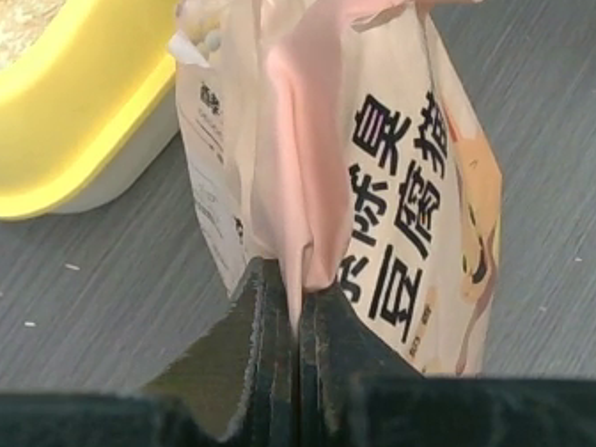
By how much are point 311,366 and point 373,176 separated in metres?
0.138

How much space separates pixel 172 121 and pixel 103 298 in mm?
124

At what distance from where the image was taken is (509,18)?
0.441m

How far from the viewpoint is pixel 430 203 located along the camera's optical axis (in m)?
0.248

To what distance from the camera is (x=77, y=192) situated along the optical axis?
39.4cm

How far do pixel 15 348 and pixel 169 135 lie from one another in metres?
0.174

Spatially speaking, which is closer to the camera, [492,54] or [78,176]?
[78,176]

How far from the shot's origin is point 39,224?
488 mm

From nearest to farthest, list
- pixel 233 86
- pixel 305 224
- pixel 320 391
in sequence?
pixel 320 391
pixel 305 224
pixel 233 86

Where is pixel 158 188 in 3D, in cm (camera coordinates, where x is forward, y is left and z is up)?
(47.2, 9.4, 2.4)

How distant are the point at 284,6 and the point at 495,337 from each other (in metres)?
0.270

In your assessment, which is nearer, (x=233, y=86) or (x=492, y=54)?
(x=233, y=86)

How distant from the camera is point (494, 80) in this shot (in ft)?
1.419

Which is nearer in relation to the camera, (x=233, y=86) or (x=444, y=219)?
(x=233, y=86)

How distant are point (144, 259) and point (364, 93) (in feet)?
0.909

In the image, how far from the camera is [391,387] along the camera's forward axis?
0.117 ft

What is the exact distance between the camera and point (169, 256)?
0.456 metres

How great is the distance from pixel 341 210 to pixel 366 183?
0.080 meters

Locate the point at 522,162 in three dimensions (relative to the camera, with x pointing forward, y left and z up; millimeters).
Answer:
(414, -134, 37)

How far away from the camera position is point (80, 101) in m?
0.373

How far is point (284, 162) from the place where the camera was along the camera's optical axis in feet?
0.440

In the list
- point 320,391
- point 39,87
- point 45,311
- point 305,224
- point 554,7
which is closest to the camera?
point 320,391

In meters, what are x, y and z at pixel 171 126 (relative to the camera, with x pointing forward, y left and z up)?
(0.451, 0.082, 0.063)
